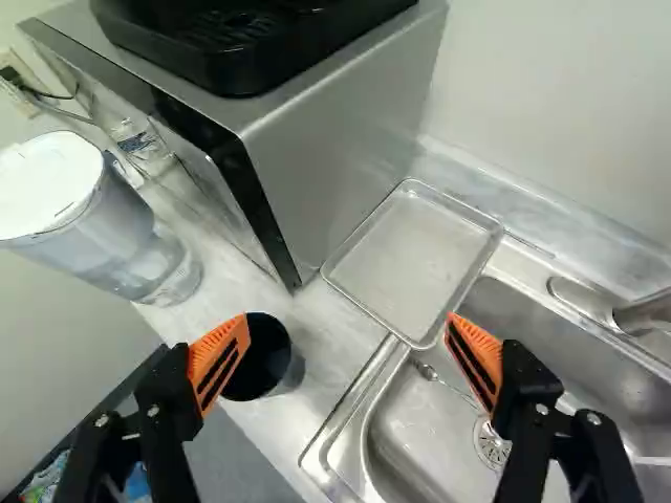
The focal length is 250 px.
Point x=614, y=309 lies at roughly 42.2 centimeters from the camera.
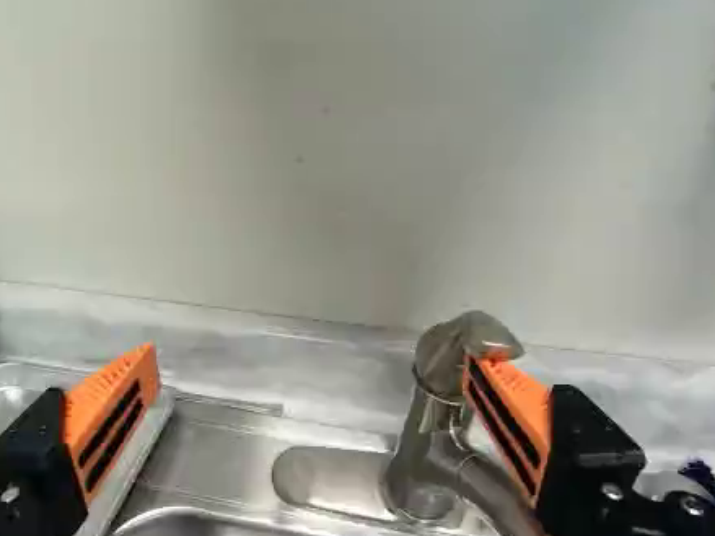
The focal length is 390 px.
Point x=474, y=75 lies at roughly 26.3 centimeters from the camera.
